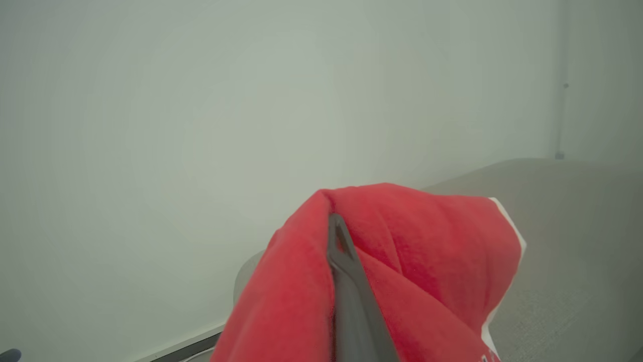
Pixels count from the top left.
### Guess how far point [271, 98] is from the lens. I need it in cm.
Around 69.2 cm.

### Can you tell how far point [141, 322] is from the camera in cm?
It's 71.2 cm away.

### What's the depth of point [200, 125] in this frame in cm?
I'd say 65.0 cm.

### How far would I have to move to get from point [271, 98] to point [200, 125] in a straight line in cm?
I'd say 20.4 cm.

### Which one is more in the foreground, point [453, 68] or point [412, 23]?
The nearer one is point [412, 23].

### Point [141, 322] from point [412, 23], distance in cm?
My estimate is 124.6 cm.

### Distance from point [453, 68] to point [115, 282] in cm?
It comes to 129.6 cm.

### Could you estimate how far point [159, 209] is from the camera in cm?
Maybe 66.3 cm.

